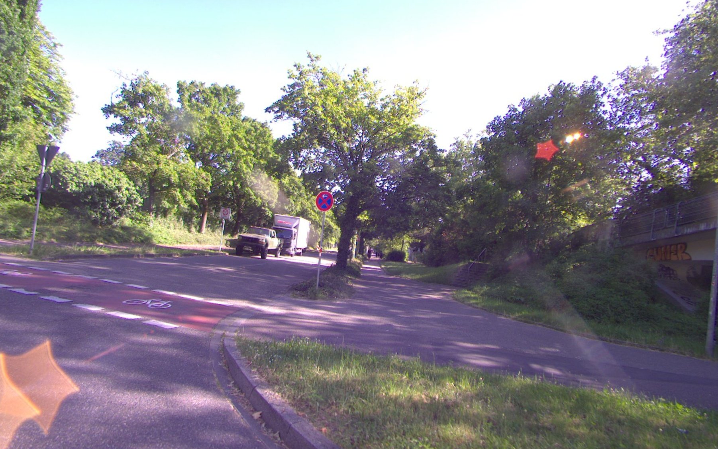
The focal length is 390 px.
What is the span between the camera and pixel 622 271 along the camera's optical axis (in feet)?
50.5

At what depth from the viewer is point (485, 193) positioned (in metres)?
21.5

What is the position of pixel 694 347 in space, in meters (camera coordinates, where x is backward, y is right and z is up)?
(-9.22, 7.89, -2.78)

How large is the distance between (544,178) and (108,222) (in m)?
23.5

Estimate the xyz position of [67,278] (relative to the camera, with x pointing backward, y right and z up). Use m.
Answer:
(-8.66, -6.49, -1.16)

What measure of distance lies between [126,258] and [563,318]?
15.4 meters

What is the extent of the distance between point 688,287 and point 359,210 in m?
15.6

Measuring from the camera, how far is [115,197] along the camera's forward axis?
69.8 feet

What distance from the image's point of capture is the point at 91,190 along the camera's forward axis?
785 inches

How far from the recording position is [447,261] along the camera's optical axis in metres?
33.6

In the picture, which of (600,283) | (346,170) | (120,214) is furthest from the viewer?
(120,214)

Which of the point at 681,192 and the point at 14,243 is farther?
the point at 681,192

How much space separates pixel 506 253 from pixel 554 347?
14592mm

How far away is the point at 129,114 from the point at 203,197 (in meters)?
11.0

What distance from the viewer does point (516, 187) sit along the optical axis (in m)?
20.3

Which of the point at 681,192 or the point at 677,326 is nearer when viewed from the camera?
the point at 677,326

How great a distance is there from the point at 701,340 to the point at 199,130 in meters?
27.6

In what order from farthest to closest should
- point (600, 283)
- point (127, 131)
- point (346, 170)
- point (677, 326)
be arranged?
point (127, 131)
point (346, 170)
point (600, 283)
point (677, 326)

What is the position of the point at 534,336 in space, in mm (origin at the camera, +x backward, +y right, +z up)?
(-9189, 4120, -2549)

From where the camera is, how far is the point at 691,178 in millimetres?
23654

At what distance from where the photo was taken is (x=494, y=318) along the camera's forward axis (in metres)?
11.1

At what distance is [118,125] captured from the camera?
83.7 feet

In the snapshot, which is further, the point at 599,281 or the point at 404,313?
the point at 599,281
